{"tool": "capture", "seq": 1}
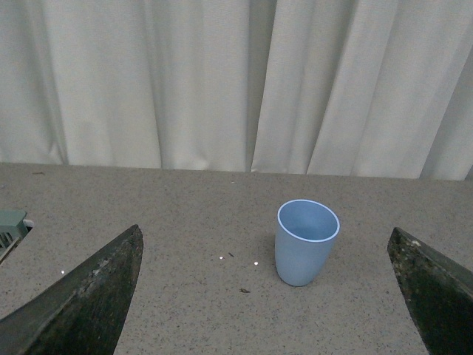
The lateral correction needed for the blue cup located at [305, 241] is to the right.
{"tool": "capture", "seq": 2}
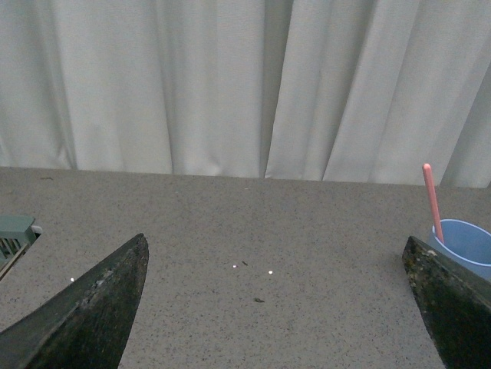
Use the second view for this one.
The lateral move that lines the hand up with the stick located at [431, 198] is 214 mm to the right.
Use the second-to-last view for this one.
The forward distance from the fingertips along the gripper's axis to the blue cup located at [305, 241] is 186 mm.
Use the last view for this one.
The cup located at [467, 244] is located 422 mm from the end effector's fingertips.
